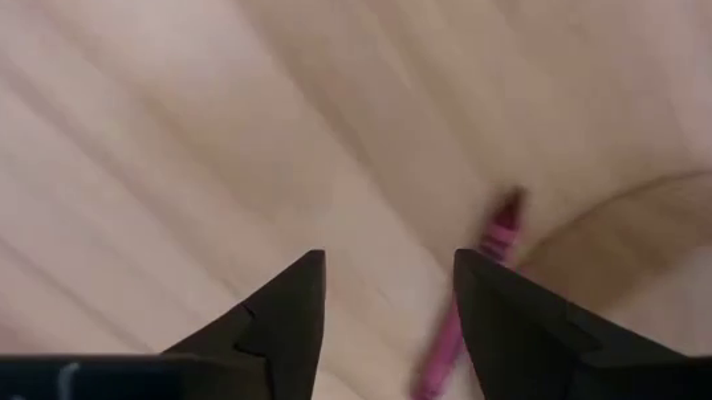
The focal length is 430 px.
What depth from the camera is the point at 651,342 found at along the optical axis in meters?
0.063

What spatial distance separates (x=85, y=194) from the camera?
0.386 ft

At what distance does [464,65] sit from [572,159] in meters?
0.044

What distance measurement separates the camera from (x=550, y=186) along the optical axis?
0.424ft

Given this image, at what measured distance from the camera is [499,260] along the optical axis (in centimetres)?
13.5

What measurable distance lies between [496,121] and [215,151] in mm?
78

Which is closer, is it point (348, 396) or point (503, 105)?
point (503, 105)

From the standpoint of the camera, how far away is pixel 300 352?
0.247ft

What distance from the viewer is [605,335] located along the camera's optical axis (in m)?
0.064

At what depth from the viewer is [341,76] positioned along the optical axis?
111 mm

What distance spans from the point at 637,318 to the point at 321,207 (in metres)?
0.090

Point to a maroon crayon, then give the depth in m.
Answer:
(443, 359), 0.151 m

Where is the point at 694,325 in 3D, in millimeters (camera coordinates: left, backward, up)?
(-91, -116, -34)

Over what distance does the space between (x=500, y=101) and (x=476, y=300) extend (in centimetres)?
5.6

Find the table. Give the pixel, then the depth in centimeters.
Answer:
(131, 149), 11.4 centimeters

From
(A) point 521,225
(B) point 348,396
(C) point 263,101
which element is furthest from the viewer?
(B) point 348,396

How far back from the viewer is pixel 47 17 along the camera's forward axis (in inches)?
3.89

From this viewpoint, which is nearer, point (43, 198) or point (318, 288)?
point (318, 288)

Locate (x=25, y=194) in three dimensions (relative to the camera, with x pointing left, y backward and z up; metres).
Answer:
(0.091, -0.116, 0.002)
